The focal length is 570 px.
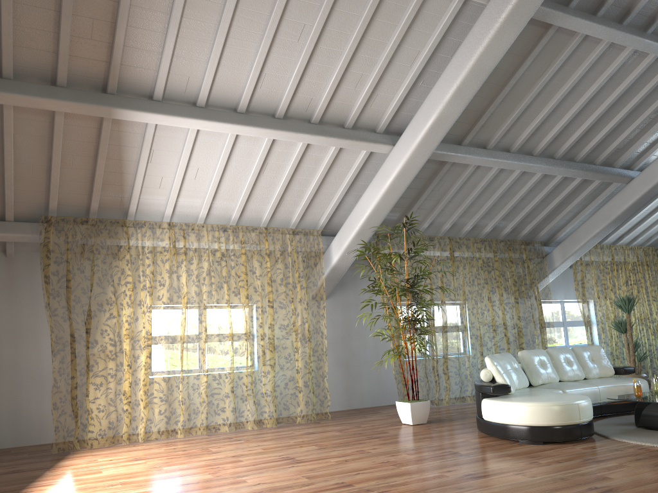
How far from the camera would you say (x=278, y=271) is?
13232mm

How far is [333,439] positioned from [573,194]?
5.77 metres

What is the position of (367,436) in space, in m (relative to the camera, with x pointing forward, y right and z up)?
(6.10, 0.42, -2.03)

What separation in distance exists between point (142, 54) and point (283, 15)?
133 centimetres

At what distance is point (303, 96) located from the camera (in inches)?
239

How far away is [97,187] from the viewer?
6313 mm

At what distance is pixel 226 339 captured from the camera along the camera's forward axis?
42.4 ft

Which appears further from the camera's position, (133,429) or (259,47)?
(133,429)

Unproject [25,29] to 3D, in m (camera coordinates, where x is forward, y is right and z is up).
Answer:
(4.74, -2.53, 1.81)

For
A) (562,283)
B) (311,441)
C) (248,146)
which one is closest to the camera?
(311,441)

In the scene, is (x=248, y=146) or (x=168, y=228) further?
(x=168, y=228)

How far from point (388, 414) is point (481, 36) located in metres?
4.97

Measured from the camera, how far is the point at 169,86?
5.55m

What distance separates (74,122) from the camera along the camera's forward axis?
562cm

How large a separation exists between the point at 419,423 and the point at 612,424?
80.7 inches

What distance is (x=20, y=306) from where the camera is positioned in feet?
22.5

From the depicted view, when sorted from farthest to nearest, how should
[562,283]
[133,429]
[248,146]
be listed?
[133,429] > [562,283] > [248,146]

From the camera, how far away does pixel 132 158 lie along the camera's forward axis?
20.3 ft

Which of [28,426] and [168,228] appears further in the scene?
[168,228]

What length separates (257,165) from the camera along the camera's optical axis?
6678 millimetres

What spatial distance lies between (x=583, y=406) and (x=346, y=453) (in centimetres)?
221

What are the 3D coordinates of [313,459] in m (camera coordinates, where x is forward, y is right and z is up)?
(4.98, -0.13, -1.87)

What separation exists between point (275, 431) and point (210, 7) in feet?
15.4
